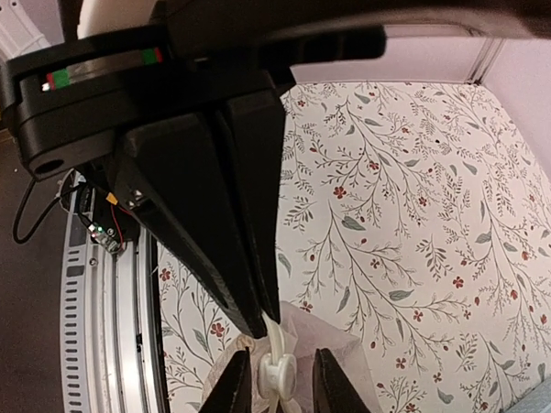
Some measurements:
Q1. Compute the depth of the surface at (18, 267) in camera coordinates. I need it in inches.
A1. About 13.5 in.

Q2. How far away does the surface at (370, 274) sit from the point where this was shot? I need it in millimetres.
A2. About 367 mm.

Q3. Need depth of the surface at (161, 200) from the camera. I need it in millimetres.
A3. About 73 mm.

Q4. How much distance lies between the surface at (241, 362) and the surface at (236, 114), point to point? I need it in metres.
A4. About 0.069 m.

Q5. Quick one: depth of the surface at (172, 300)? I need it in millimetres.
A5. About 343 mm.

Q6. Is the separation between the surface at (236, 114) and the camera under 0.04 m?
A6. Nope.

